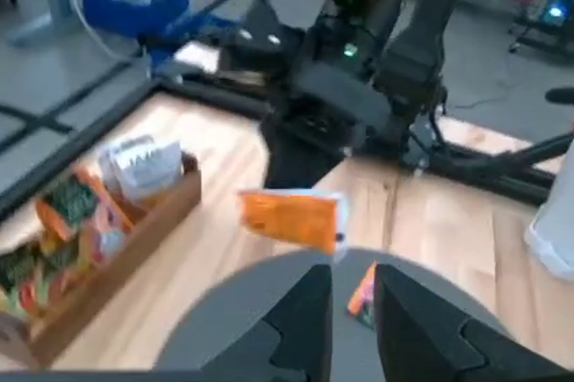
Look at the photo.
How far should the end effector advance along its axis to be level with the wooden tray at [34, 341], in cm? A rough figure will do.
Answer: 18
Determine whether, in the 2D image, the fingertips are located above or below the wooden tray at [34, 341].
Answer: above
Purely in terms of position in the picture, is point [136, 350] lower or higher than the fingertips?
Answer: lower
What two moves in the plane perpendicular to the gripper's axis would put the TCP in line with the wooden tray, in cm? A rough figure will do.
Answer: left 22 / down 15
